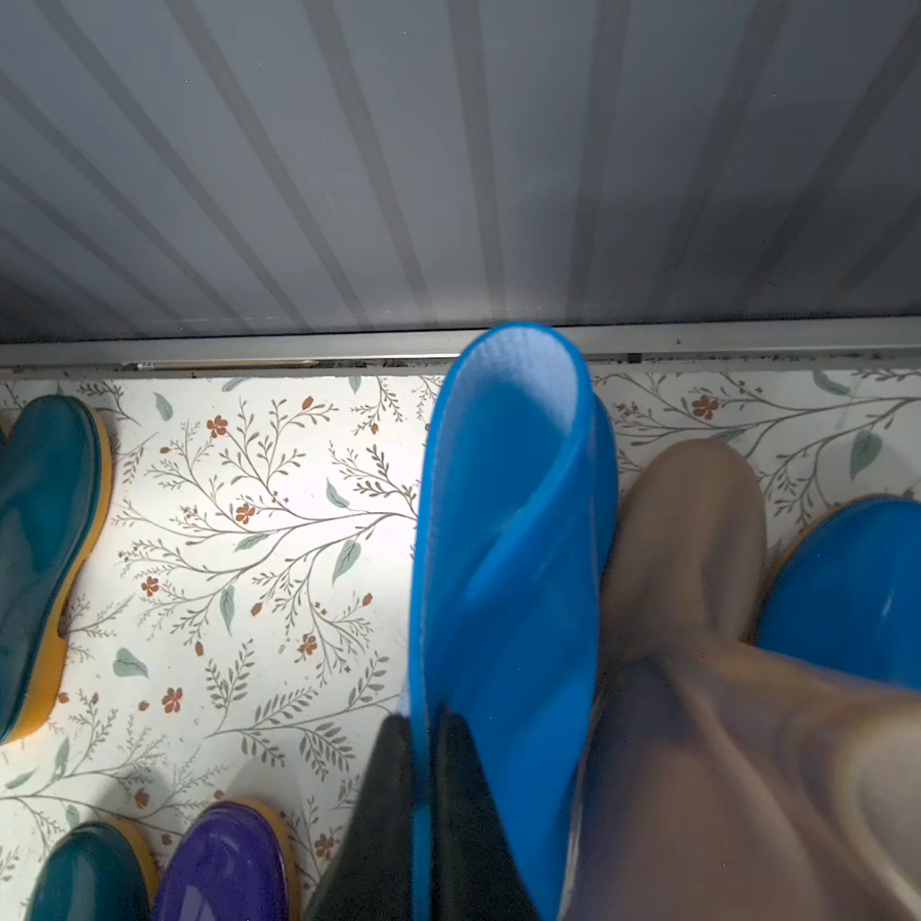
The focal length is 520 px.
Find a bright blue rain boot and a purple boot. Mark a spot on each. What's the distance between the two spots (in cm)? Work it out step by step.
Bright blue rain boot: at (865, 612), depth ~ 27.1 cm
Purple boot: at (231, 871), depth ~ 29.2 cm
Gap across the image ~ 37.0 cm
Depth gap = 29.2 - 27.1 = 2.1 cm
Straight-line distance = sqrt(gap across the image**2 + depth gap**2) = sqrt(37.0**2 + 2.1**2) = 37.1 cm
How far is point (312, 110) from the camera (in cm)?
24.7
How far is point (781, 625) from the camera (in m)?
0.293
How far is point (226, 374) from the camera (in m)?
0.444
